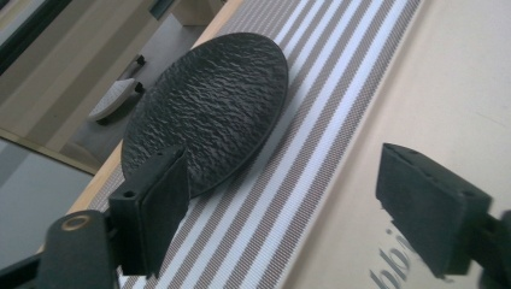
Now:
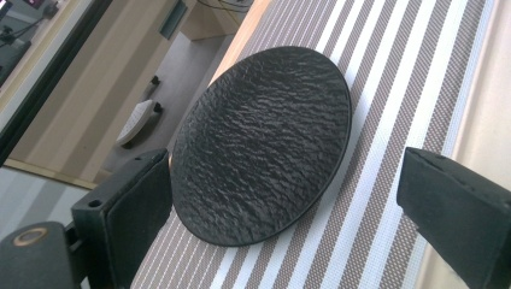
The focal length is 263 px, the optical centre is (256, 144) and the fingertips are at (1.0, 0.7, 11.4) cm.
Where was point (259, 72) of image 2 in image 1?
[221, 54]
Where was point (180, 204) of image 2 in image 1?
[127, 165]
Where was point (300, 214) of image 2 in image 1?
[226, 177]
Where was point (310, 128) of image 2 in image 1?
[252, 106]
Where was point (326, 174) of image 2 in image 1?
[254, 144]
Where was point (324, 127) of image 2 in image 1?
[263, 106]
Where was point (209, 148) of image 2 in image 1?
[164, 118]
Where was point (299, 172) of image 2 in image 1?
[235, 143]
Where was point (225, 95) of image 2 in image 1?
[188, 72]
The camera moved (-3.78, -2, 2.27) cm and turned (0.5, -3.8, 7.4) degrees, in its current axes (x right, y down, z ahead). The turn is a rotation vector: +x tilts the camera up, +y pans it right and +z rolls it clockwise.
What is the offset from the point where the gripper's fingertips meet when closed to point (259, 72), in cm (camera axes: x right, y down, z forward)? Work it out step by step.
Match in image 1: (221, 54)
Lens distortion: small
Without the rotation = (221, 54) rotated by (-0.5, 3.8, -7.4) degrees = (228, 61)
Disparity in x = 228 - 259 = -31 px
Pixels from centre = 228 - 256 = -28 px
Depth = (focal length · move right - pixels from centre · move ahead) / disparity = (263 · (-3.78) - (-28) · 2.27) / (-31) = (-994.14 - (-63.56)) / (-31) = -930.58 / (-31) = 30.0 cm
Right of the camera = (x - centre x) · depth / focal length = (259 - 256) · 30.0 / 263 = 0.3 cm
Down from the camera = (y - centre y) · depth / focal length = (72 - 144) · 30.0 / 263 = -8.2 cm
Offset = (right, down, depth) - fingertips = (0.3, -8.2, 30.0) - (1.0, 0.7, 11.4) = (-0.7, -8.9, 18.6) cm
If I closed now, would that point be between the fingertips? no
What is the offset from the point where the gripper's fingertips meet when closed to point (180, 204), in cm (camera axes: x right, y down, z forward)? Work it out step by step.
Match in image 1: (127, 165)
Lens distortion: small
Without the rotation = (127, 165) rotated by (-0.5, 3.8, -7.4) degrees = (152, 182)
Disparity in x = 152 - 180 = -28 px
Pixels from centre = 152 - 256 = -104 px
Depth = (focal length · move right - pixels from centre · move ahead) / disparity = (263 · (-3.78) - (-104) · 2.27) / (-28) = (-994.14 - (-236.08)) / (-28) = -758.06 / (-28) = 27.1 cm
Right of the camera = (x - centre x) · depth / focal length = (180 - 256) · 27.1 / 263 = -7.8 cm
Down from the camera = (y - centre y) · depth / focal length = (204 - 144) · 27.1 / 263 = 6.2 cm
Offset = (right, down, depth) - fingertips = (-7.8, 6.2, 27.1) - (1.0, 0.7, 11.4) = (-8.8, 5.5, 15.7) cm
If I closed now, would that point be between the fingertips? no
